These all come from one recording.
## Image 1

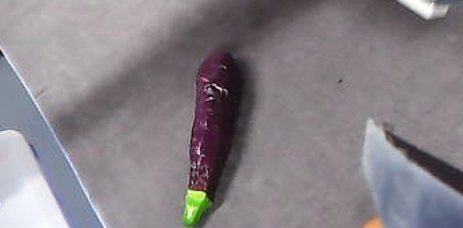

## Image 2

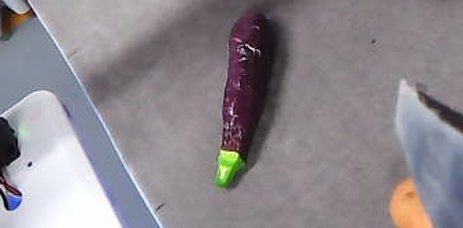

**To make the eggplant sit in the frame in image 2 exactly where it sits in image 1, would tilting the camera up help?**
yes

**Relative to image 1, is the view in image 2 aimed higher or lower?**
lower

